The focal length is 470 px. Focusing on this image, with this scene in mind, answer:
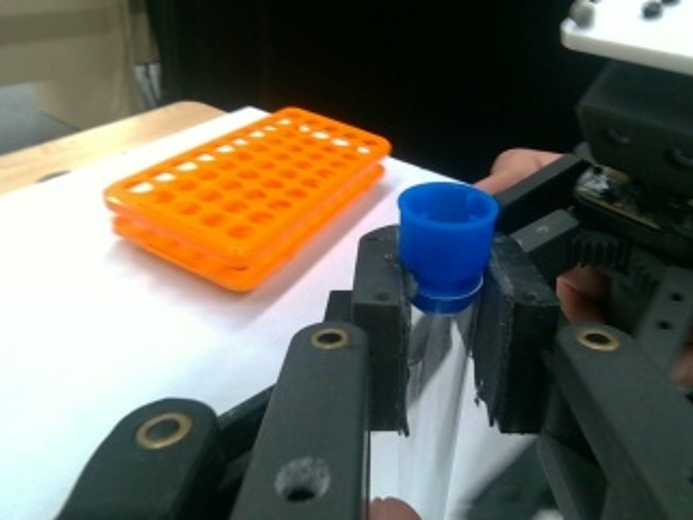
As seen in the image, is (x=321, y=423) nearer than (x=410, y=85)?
Yes

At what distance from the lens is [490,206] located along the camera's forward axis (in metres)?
0.09

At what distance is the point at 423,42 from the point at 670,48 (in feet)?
3.42

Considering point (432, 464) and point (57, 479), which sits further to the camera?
point (57, 479)

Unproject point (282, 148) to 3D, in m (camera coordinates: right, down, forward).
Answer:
(-0.056, -0.100, 0.428)

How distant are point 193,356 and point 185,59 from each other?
135.2cm

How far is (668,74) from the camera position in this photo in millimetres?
107

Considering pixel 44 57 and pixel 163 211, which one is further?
pixel 44 57

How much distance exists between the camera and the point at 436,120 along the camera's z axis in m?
1.10

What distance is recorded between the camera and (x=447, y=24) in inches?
38.88

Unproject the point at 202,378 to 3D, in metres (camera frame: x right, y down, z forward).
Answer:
(-0.083, 0.069, 0.282)

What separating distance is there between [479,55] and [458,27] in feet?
0.24

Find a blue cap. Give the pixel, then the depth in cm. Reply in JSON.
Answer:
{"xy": [447, 230], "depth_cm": 8.6}

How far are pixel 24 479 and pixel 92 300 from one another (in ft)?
0.40

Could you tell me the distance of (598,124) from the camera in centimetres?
12.1

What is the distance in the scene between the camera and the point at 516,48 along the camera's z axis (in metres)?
0.92

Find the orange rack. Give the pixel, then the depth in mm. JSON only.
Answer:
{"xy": [252, 196], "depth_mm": 364}

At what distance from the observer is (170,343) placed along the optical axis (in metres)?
0.30

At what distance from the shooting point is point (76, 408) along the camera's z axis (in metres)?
0.26
